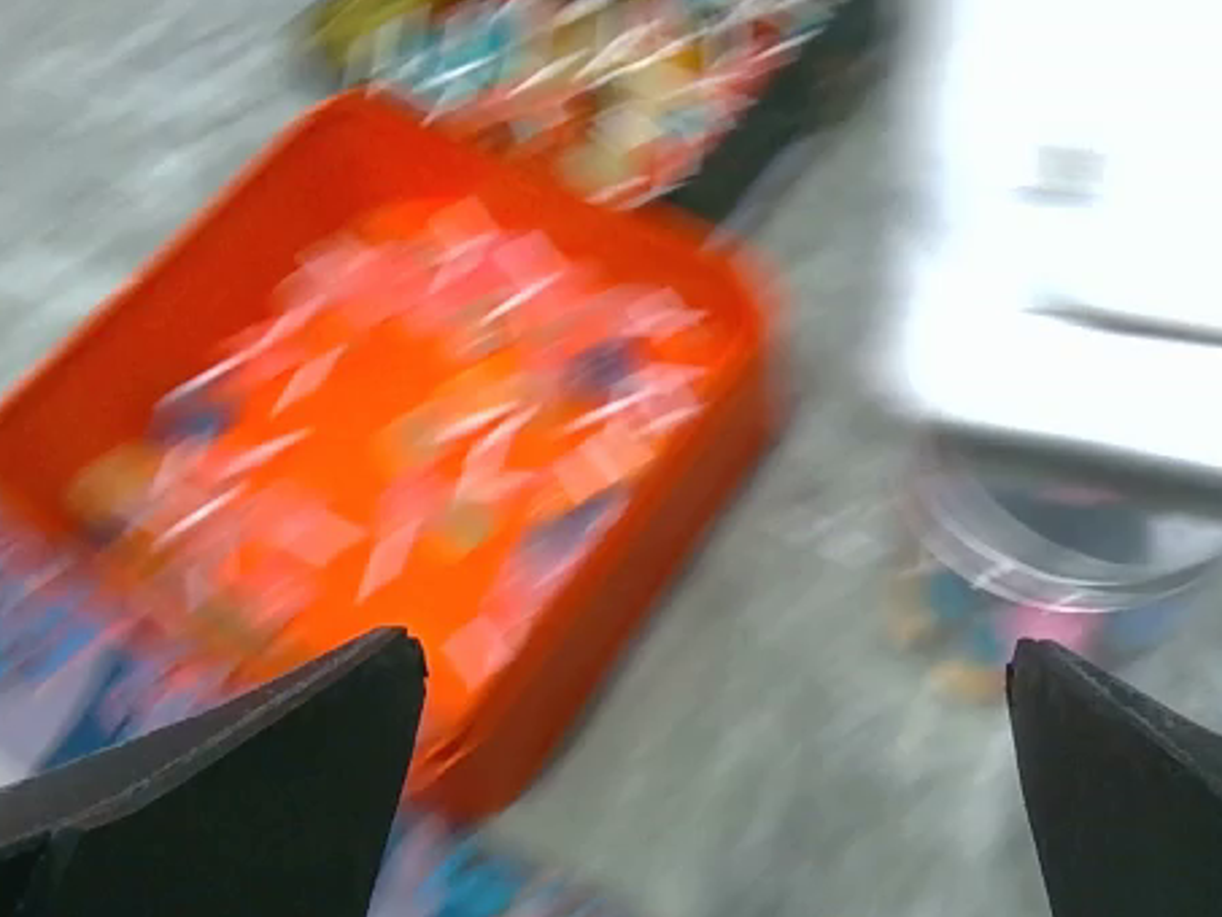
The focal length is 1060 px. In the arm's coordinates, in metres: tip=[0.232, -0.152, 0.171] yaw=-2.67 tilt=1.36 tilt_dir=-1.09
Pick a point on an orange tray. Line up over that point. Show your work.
Orange tray: pixel (360, 155)
Where the gripper would land: (766, 873)
Offset right in the picture ~ -0.143 m
Offset up in the picture ~ 0.238 m
Picture right, in the arm's axes = (cos(yaw), sin(yaw)) = (cos(-2.67), sin(-2.67)) = (-0.891, -0.454)
Picture up, in the arm's axes = (-sin(yaw), cos(yaw)) = (0.454, -0.891)
Move = offset right * picture right + offset up * picture up = -0.143 * (-0.891, -0.454) + 0.238 * (0.454, -0.891) = (0.235, -0.147) m
New position = tip + move = (0.232, -0.152) + (0.235, -0.147) = (0.467, -0.299) m
Distance to move = sqrt(0.235**2 + (-0.147)**2) = 0.277 m
Lined up to begin with (within 0.02 m)? 0.277 >= 0.02, so no
